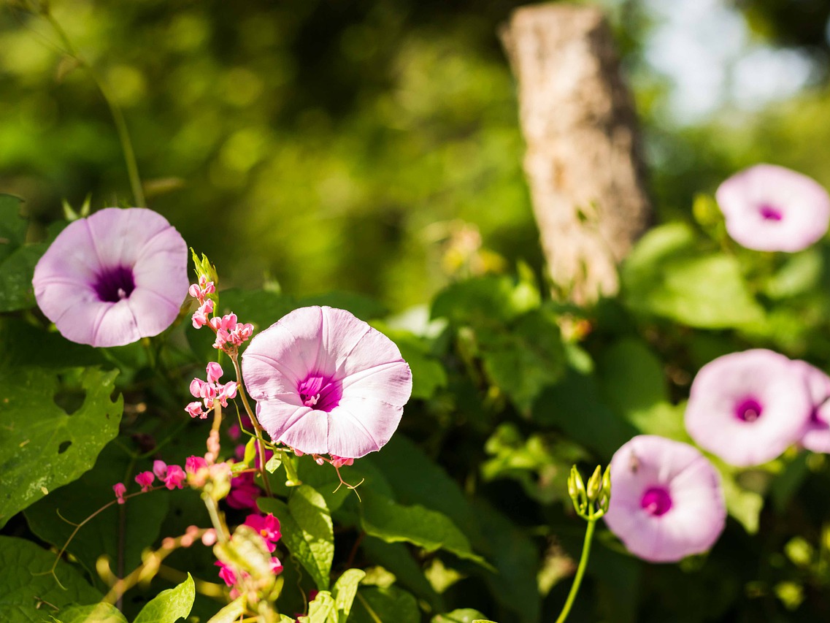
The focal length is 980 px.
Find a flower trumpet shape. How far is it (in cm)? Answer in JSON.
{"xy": [327, 383], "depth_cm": 33.3}
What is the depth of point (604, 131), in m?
0.761
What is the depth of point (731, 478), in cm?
50.2
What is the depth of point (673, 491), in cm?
44.7
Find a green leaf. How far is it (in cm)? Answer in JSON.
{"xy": [688, 283], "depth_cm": 58.6}
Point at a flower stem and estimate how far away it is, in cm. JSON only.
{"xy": [255, 426], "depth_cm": 31.7}
